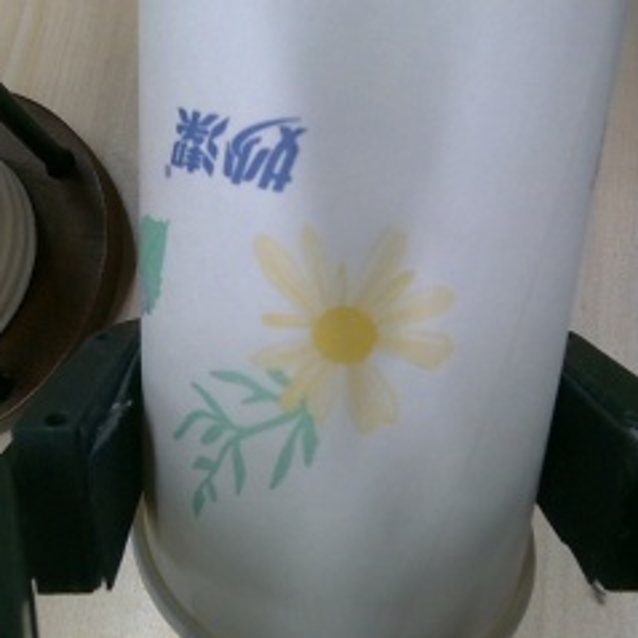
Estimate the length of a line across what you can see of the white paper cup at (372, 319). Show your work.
Real size ≈ 4.3 cm
Endpoints: (144, 317), (566, 321)
Size in pixels = √((566 - 144)² + (321 - 317)²) = 422 px
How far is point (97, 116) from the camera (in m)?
0.18
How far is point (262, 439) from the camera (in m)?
0.06
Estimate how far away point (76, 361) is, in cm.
7.7
